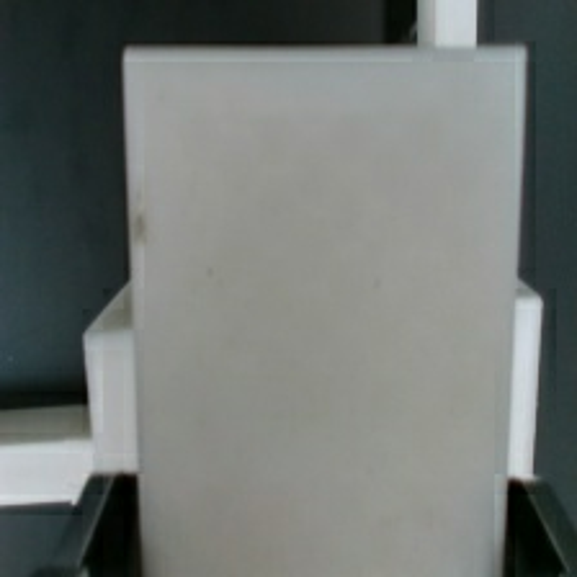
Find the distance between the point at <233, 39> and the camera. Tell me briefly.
I'd estimate 226 millimeters.
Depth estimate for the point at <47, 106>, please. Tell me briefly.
The depth is 230 millimeters.
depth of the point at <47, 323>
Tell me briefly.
246 millimeters.
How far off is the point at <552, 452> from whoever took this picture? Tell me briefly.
About 257 millimeters from the camera.
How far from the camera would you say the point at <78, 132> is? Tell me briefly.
Maybe 232 millimeters.
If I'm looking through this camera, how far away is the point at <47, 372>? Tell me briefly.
Approximately 249 millimeters.
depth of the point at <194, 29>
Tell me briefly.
About 225 millimeters.
